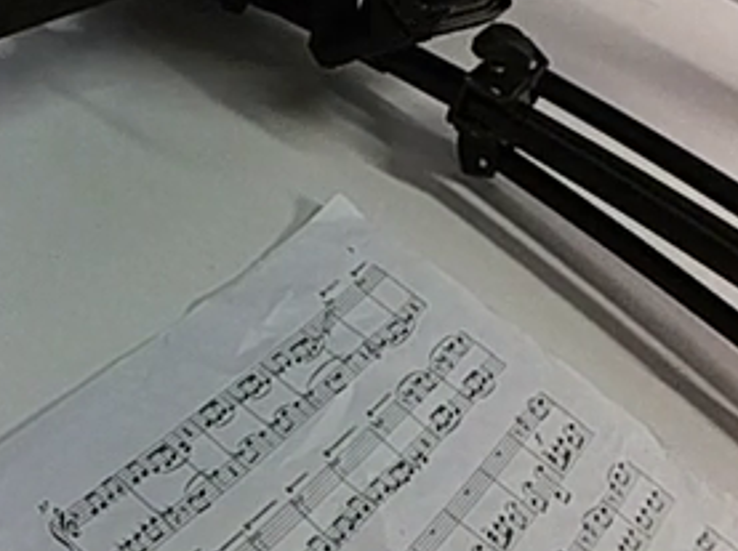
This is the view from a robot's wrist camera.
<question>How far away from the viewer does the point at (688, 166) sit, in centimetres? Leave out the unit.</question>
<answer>38.3</answer>
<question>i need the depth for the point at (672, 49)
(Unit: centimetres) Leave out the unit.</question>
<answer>60.0</answer>
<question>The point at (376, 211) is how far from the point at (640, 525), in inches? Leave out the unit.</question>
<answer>7.0</answer>
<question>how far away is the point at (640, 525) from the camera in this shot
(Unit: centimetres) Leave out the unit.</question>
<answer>33.0</answer>
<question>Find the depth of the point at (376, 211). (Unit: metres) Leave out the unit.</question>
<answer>0.406</answer>
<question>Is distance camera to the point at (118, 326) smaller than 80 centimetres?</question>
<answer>Yes</answer>
